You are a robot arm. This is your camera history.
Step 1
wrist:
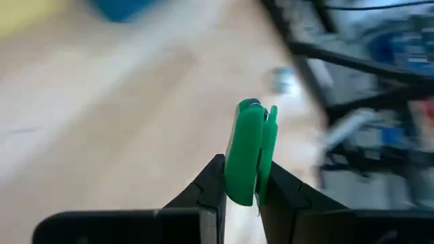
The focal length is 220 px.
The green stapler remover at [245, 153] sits 8 cm from the camera.
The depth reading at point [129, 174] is 20 cm.
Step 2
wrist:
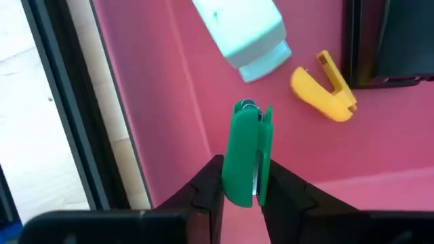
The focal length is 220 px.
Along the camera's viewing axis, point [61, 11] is 17 cm out.
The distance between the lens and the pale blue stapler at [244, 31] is 9 cm.
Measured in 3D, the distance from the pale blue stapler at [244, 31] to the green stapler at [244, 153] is 5 cm.
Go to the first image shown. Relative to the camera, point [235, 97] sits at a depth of 34 cm.
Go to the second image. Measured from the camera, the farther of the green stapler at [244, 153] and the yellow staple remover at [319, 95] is the yellow staple remover.
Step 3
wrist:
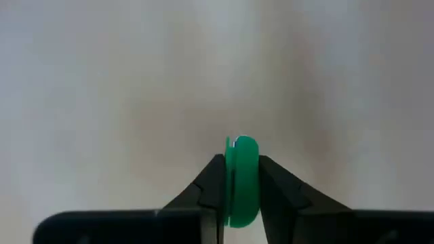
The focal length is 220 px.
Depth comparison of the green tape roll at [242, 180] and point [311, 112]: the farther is point [311, 112].
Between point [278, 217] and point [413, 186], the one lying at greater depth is point [413, 186].
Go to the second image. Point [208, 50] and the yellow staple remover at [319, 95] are 8 cm apart.
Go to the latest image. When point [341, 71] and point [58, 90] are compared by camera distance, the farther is point [58, 90].
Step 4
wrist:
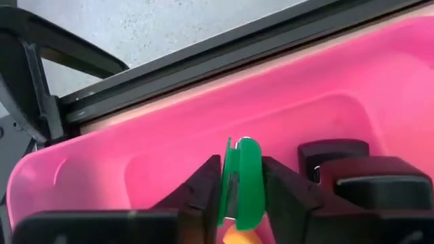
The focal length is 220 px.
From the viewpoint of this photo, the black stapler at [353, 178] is 7 cm away.
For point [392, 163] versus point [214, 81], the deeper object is point [214, 81].
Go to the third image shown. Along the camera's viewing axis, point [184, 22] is 12 cm out.
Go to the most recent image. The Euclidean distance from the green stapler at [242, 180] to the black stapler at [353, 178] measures 4 cm.
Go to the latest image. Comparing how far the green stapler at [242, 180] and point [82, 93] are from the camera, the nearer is the green stapler at [242, 180].
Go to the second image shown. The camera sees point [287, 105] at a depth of 14 cm.
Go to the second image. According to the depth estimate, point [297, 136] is 14 cm from the camera.
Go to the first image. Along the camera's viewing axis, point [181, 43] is 29 cm out.
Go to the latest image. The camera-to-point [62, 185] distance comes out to 11 cm.
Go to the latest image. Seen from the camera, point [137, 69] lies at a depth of 15 cm.
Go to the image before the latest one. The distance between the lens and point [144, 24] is 12 cm.
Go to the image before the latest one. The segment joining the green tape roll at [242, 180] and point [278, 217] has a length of 3 cm.
